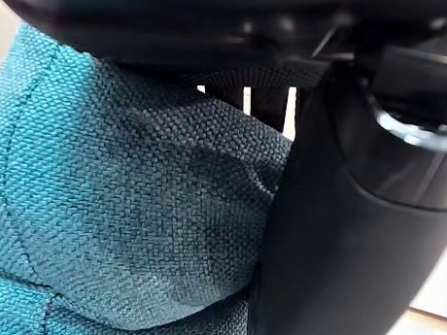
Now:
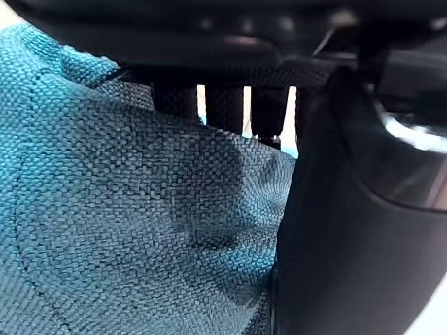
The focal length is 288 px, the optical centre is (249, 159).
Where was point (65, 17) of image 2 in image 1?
on the gripper
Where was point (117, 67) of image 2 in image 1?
moved
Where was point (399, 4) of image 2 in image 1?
on the gripper
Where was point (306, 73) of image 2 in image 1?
on the gripper
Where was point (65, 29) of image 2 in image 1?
on the gripper
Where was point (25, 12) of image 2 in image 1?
on the gripper
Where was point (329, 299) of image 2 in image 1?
on the gripper
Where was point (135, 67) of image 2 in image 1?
on the gripper
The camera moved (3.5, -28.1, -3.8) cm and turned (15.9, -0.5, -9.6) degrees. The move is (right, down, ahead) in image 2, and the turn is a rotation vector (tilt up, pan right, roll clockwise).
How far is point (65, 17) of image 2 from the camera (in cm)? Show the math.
In image 1: it moves with the camera, so can't triangulate
Depth ≈ 4.8 cm
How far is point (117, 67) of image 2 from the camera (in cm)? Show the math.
In image 1: it moved, so can't triangulate
Depth ≈ 6.4 cm
